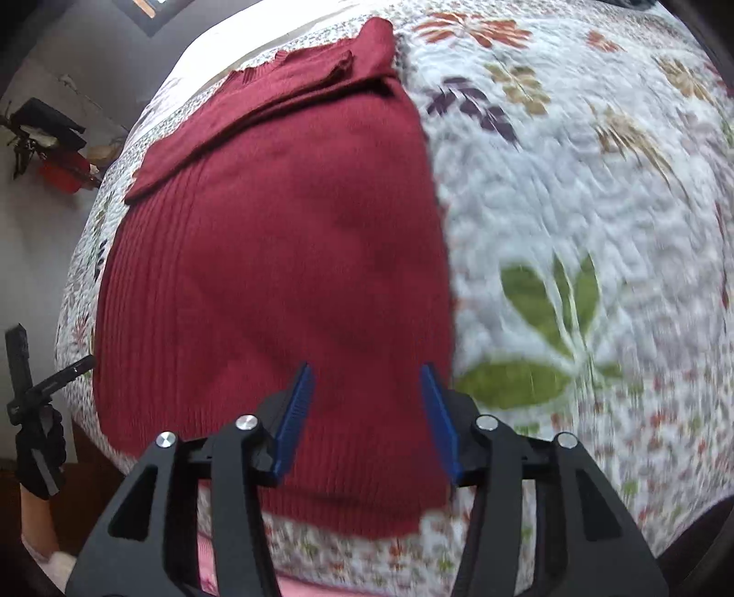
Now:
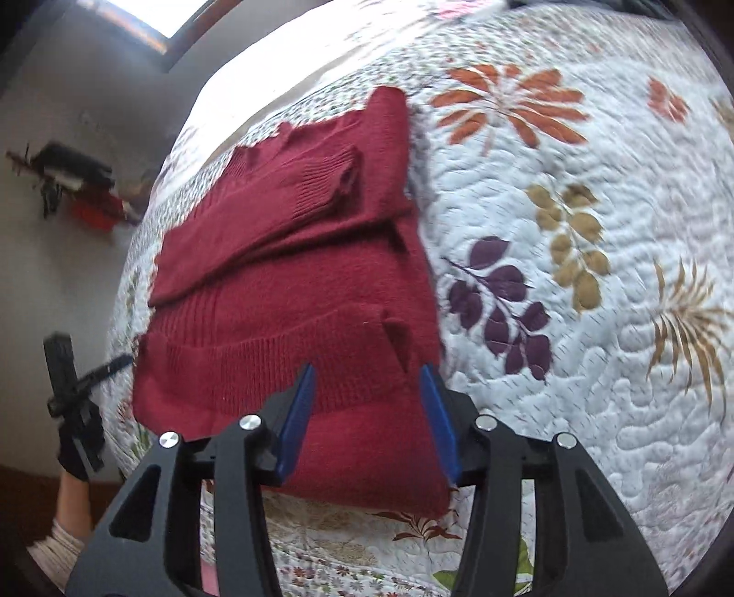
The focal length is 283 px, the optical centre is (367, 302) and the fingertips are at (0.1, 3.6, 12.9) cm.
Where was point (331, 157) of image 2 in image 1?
[326, 59]
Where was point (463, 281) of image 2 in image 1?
[439, 92]
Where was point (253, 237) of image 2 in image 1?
[250, 108]
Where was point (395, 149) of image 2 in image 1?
[384, 44]
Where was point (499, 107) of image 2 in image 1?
[464, 29]
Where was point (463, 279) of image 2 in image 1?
[440, 92]
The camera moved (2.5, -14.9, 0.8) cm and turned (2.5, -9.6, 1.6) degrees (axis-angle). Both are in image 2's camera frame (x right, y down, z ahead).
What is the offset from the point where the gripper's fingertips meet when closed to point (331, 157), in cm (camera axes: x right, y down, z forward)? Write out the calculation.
In image 1: (326, 59)
Lens distortion: too large to triangulate
Depth by eye ≈ 27.4 cm
Right of the camera ≈ -3.8 cm
Down from the camera ≈ -15.5 cm
Offset = (right, down, depth) − fingertips = (-3.8, -15.5, 27.4) − (0.1, 3.6, 12.9) = (-3.9, -19.1, 14.5) cm
Between the fingers? no
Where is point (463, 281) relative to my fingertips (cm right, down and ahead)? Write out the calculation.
In image 1: (439, 92)
Lens distortion: too large to triangulate
Depth by eye ≈ 16.5 cm
Right of the camera ≈ 5.8 cm
Down from the camera ≈ -1.2 cm
Offset = (right, down, depth) − fingertips = (5.8, -1.2, 16.5) − (0.1, 3.6, 12.9) = (5.7, -4.8, 3.6) cm
Between the fingers? no
